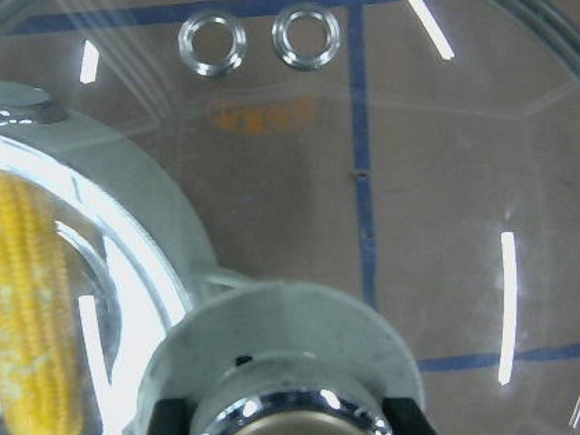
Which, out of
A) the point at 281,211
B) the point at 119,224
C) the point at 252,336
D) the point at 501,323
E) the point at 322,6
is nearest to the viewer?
the point at 252,336

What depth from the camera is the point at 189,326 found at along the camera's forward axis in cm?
15.1

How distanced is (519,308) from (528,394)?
0.201 feet

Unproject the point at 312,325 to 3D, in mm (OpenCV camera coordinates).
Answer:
(5, 25, 152)

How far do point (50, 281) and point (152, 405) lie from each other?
0.183 meters

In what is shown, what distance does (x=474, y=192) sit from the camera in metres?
0.412

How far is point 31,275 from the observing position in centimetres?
30.7

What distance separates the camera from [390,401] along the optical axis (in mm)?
155

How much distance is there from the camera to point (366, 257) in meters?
0.414

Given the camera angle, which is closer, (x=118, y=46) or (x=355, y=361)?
(x=355, y=361)

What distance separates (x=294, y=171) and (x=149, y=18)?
0.125m

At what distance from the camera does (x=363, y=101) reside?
0.393 meters

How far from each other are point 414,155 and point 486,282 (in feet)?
0.316

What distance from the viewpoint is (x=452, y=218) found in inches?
16.30

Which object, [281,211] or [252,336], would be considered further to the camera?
[281,211]

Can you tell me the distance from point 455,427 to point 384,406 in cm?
31.7

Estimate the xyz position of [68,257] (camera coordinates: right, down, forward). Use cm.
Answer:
(-10.7, 2.0, 30.5)

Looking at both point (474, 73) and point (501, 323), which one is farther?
point (501, 323)

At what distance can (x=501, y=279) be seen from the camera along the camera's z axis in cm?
42.6

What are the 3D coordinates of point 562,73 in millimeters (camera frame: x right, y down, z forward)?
(76, -40, 186)

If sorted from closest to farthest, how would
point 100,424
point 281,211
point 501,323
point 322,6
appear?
point 100,424, point 322,6, point 281,211, point 501,323

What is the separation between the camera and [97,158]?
27.5 centimetres

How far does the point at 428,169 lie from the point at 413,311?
0.093 metres
